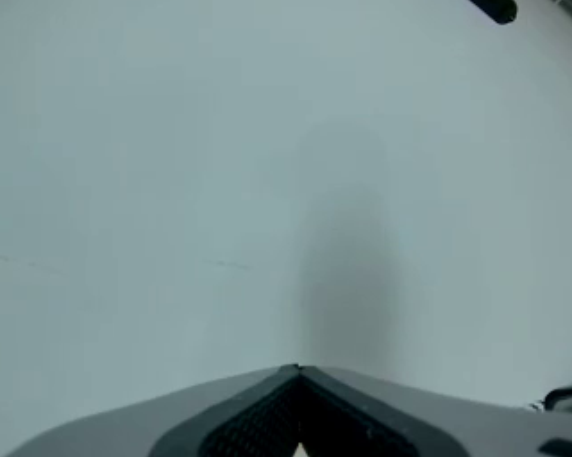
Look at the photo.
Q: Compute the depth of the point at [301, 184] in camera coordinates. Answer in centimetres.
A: Approx. 54.8 cm.
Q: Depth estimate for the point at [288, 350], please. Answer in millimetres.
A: Approx. 523 mm.
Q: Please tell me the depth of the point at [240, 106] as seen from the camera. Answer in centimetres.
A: Approx. 53.8 cm.
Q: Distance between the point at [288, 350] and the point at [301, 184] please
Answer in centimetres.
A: Approx. 34.3 cm.
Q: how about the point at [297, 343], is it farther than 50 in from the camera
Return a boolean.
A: False
